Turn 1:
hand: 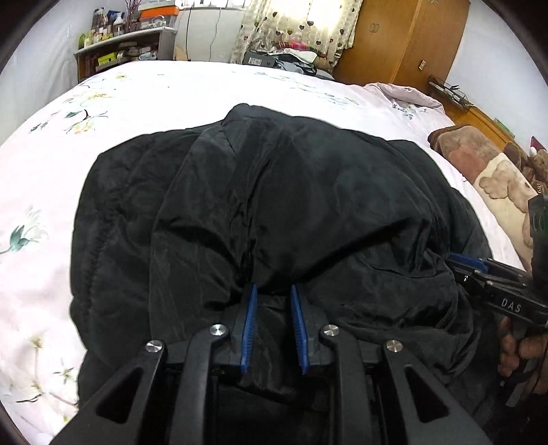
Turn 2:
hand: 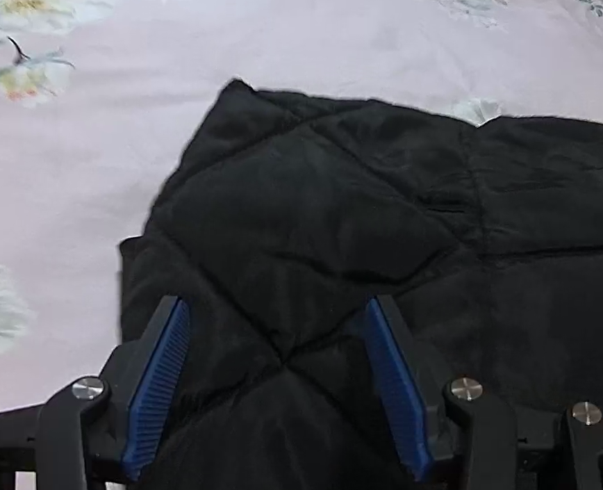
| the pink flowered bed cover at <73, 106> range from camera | 0.264 meters |
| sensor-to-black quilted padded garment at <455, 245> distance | 0.159 meters |
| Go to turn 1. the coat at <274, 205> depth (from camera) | 0.125 meters |
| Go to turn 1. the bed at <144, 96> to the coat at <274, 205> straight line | 0.395 meters |
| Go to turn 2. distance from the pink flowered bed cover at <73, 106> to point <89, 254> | 0.133 meters |
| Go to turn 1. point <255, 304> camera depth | 0.096 meters |
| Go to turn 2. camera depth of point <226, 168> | 0.170 meters |
